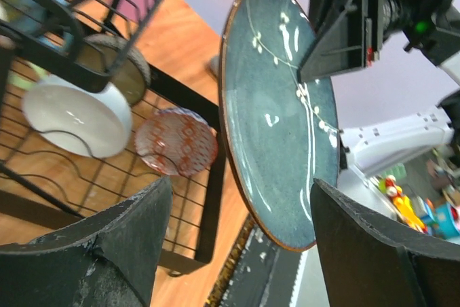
Question: What displacement of the large dark blue-grey speckled plate near (279, 119), in camera-frame left/right, up/down and forward/back, would make it coincide with the white bowl near (63, 109)? Use inches.
Answer: left by 10.0 inches, up by 0.9 inches and forward by 4.6 inches

Question: The red patterned bowl near (175, 140) is the destination. Which way should the white bowl near (63, 109) be pushed: left or right?
Answer: right

Question: Is the large dark blue-grey speckled plate near (279, 119) supposed to come closer to the camera or go farther from the camera to get to the red patterned bowl near (175, 140)?
Answer: farther

